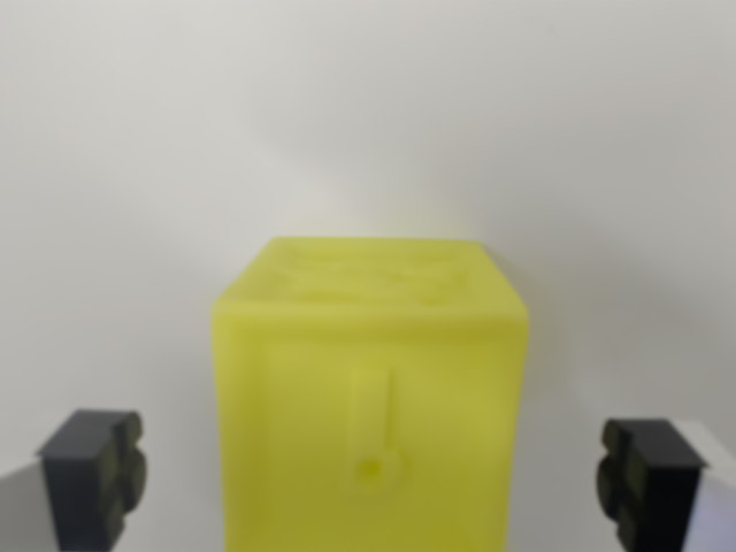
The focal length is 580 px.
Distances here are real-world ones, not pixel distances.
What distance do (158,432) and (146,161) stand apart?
0.073 meters

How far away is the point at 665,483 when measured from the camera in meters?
0.090

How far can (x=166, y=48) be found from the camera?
13.4 cm

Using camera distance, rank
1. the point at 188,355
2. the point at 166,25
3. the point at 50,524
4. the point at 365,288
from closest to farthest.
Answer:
1. the point at 50,524
2. the point at 365,288
3. the point at 166,25
4. the point at 188,355

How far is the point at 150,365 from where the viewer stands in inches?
6.10

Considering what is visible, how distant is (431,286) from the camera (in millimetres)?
112

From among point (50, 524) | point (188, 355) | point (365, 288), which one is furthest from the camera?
point (188, 355)

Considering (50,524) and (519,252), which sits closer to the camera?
(50,524)

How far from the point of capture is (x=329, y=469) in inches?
4.14

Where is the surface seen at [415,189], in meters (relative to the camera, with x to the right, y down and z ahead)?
(0.009, -0.022, 0.143)

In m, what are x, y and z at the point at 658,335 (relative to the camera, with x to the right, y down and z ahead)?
(0.074, 0.015, 0.154)

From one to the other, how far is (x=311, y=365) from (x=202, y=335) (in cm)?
6.3

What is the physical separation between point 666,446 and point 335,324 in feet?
0.188

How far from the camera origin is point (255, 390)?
10.1 centimetres

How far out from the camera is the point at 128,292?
0.490 ft

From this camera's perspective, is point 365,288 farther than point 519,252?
No

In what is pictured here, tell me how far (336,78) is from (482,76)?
0.111ft

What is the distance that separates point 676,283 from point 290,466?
0.108m

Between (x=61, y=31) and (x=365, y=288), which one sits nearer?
(x=365, y=288)

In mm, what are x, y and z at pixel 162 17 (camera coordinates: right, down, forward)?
(-48, -59, 132)

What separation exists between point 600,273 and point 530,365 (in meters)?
0.030

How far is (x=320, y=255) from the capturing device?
13.0 centimetres

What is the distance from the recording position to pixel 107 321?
151 millimetres
